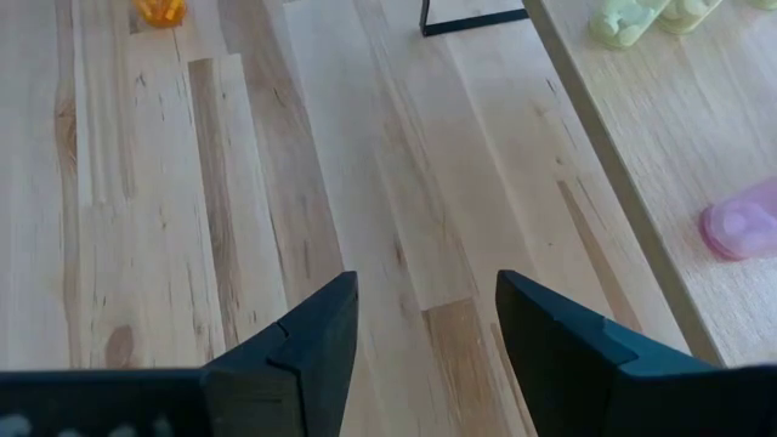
To move away from the pale yellow bottle at x=624, y=17, should the gripper go up or down in the image?
Down.
Is the pink bottle at x=737, y=220 within 9 inches of the gripper's fingertips in a straight line?
Yep.
Which side of the frame must the pale yellow bottle at x=624, y=17 be shifted toward so it is in line with the gripper?
Left.
